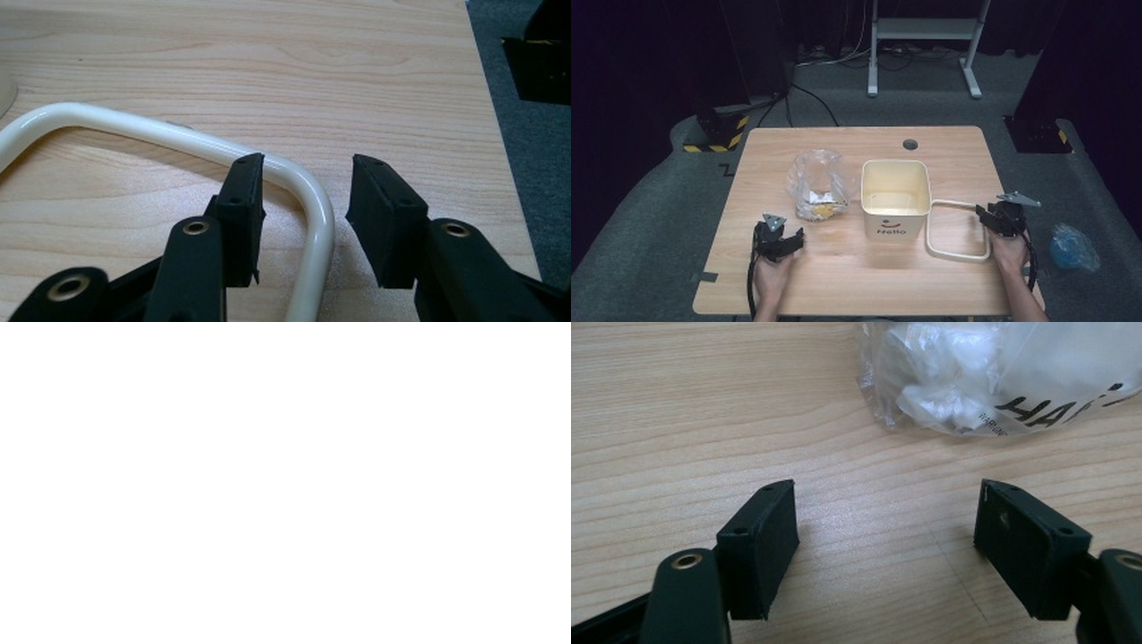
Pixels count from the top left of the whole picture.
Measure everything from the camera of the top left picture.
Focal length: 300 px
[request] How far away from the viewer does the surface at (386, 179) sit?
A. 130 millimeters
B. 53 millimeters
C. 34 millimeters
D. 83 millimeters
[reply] D
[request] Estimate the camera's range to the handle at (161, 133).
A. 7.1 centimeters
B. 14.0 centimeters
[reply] B
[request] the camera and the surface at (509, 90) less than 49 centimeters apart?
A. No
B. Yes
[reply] A
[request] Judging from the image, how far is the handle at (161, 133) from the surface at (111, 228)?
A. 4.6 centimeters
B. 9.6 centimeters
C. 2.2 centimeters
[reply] A
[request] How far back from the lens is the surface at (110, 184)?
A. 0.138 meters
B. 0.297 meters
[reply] A
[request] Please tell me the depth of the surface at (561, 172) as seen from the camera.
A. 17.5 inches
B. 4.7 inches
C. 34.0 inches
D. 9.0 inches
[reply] C
